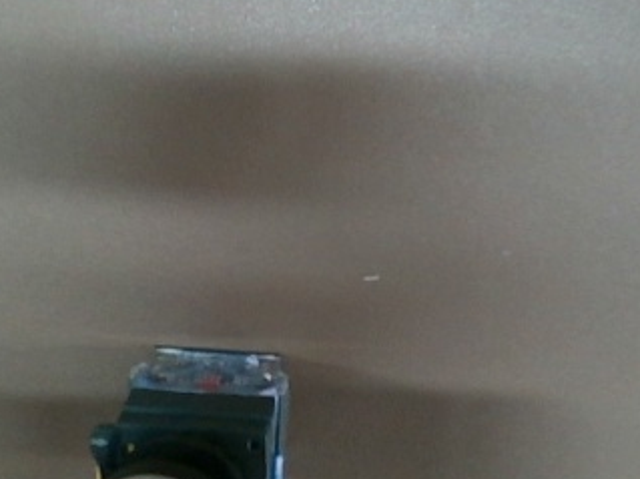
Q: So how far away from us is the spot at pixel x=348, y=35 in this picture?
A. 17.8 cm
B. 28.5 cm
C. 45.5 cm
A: A
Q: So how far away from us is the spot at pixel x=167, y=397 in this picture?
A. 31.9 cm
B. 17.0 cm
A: B
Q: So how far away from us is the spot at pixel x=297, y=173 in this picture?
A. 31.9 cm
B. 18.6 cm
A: B
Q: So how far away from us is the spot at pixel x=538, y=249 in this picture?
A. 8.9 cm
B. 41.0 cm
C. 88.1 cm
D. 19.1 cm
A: D
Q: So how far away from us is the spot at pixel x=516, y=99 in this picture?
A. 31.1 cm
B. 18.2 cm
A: B
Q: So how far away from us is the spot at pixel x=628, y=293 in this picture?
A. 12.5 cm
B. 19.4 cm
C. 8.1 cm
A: B
